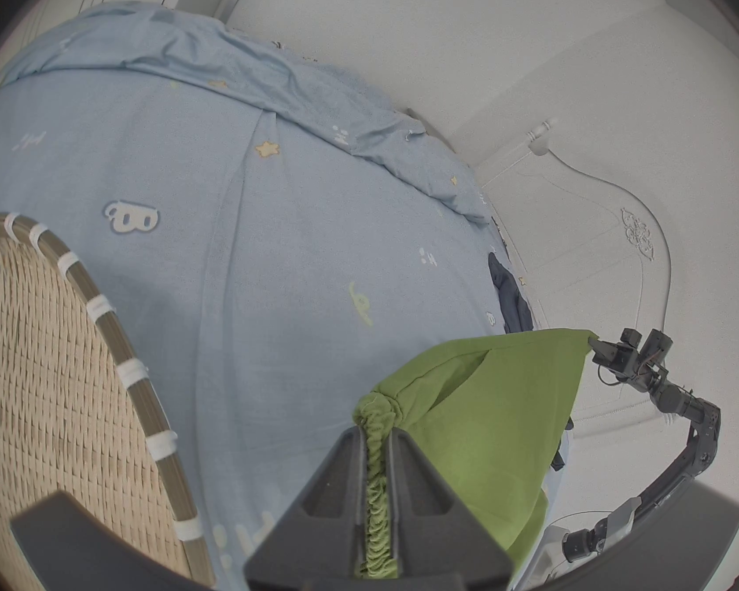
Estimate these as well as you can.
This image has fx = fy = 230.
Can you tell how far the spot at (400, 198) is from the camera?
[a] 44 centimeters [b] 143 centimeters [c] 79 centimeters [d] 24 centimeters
a
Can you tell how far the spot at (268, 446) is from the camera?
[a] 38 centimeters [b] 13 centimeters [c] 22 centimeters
b
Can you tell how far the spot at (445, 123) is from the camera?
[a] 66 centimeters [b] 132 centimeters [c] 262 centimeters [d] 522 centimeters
b
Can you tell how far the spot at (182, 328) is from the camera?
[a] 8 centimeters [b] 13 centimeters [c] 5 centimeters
b
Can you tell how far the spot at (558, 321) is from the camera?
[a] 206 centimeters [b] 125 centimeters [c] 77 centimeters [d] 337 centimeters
c
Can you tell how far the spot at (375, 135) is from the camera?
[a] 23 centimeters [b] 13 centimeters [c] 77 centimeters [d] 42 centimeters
d
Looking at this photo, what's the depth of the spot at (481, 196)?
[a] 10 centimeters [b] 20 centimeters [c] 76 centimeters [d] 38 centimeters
c
